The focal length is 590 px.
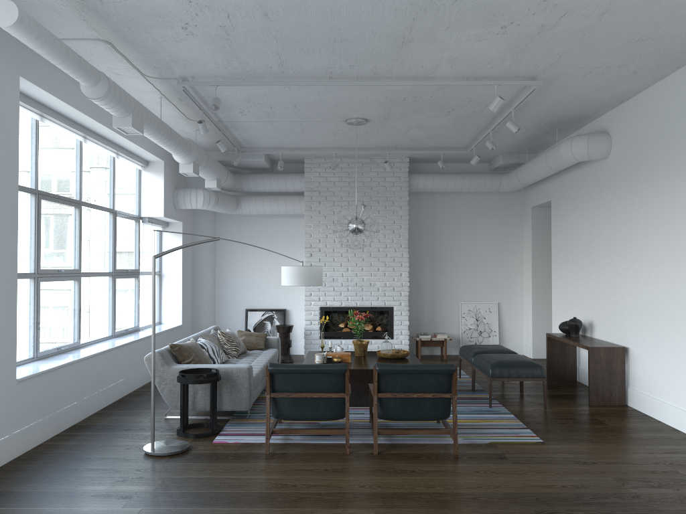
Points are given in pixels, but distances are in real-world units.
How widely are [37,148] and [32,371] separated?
6.71ft

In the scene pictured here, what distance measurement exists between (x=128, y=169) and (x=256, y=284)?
25929 mm

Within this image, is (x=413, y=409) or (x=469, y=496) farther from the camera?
(x=413, y=409)

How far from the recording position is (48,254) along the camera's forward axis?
30.0 m

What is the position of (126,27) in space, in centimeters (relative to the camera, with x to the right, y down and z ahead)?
(-160, -170, 440)

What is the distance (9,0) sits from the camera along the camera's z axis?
3.36 meters

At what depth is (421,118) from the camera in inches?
277

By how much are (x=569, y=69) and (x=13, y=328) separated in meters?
5.10

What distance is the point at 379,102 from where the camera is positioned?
638 cm

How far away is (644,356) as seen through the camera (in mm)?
5925

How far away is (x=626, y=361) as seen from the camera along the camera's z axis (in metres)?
6.31

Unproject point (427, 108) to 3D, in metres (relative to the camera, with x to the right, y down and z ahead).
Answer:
(0.93, -1.65, 6.59)

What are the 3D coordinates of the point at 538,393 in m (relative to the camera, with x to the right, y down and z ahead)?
(2.25, 1.58, 6.84)

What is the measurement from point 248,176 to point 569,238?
195 inches

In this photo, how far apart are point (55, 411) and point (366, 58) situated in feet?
13.3

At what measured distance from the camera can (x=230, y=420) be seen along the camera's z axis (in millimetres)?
5583

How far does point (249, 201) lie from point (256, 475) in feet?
19.7

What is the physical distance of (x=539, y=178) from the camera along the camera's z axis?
8220mm

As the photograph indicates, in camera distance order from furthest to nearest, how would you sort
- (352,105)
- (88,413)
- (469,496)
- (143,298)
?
(143,298)
(352,105)
(88,413)
(469,496)

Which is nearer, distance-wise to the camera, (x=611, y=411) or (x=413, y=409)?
(x=413, y=409)

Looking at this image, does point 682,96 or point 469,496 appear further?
point 682,96

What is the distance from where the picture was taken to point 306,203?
942cm

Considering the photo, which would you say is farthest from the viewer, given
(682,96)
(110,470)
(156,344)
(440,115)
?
(156,344)
